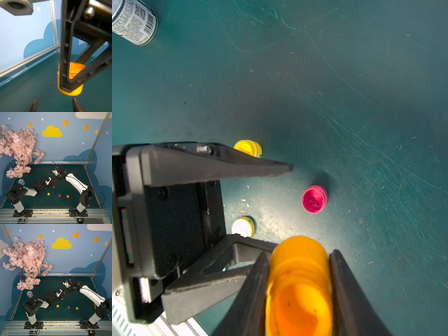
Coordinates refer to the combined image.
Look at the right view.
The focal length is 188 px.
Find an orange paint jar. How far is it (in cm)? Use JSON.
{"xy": [298, 291], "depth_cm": 7.1}
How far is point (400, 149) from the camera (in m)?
0.254
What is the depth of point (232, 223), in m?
0.308
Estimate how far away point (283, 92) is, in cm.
29.9
